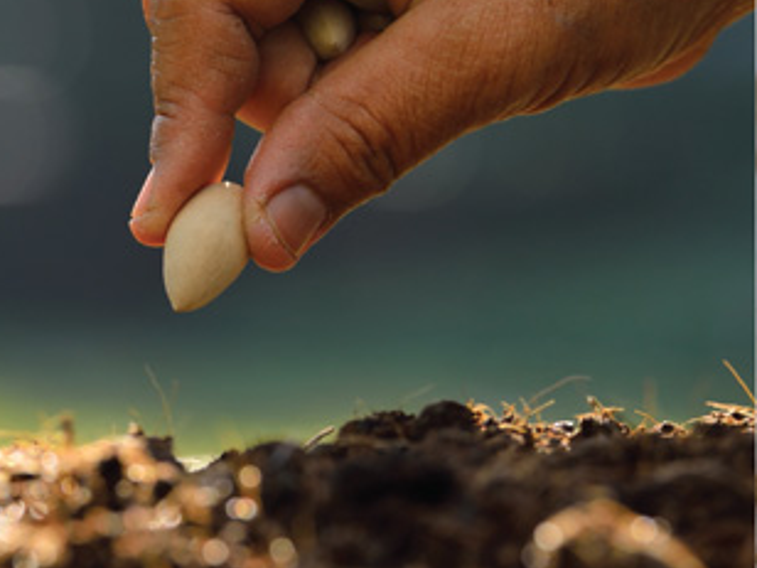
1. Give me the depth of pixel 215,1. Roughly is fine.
36cm
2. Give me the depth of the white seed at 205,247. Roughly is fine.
35cm
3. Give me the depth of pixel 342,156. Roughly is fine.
36cm
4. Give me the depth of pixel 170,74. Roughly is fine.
37cm
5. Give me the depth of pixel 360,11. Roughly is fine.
39cm
